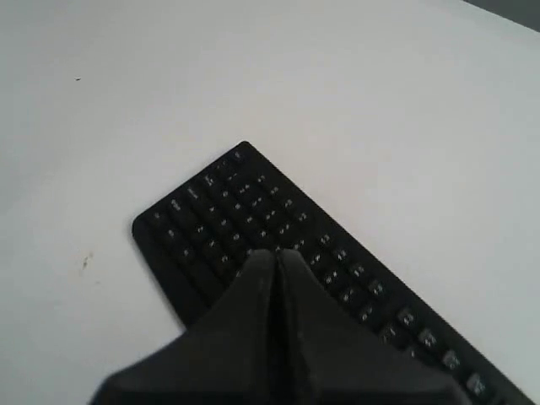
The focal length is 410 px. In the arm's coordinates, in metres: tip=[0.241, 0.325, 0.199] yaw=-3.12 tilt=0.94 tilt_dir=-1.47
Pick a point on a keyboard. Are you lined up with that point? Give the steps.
Keyboard: at (240, 207)
Going straight down, the gripper lands at: (298, 398)
Offset right in the image ≈ -0.046 m
Offset up in the image ≈ 0.152 m
Image right, in the arm's axes = (cos(yaw), sin(yaw)) = (cos(-3.12), sin(-3.12)) = (-1.000, -0.022)
Image up, in the arm's axes = (-sin(yaw), cos(yaw)) = (0.022, -1.000)
Move = offset right · image right + offset up · image up = -0.046 · (-1.000, -0.022) + 0.152 · (0.022, -1.000) = (0.049, -0.151) m
Target = tip + move = (0.241, 0.325) + (0.049, -0.151) = (0.290, 0.174) m
Distance to move = √(0.049² + (-0.151)²) = 0.159 m
Lined up (within 0.02 m)? 0.159 ≥ 0.02, so no
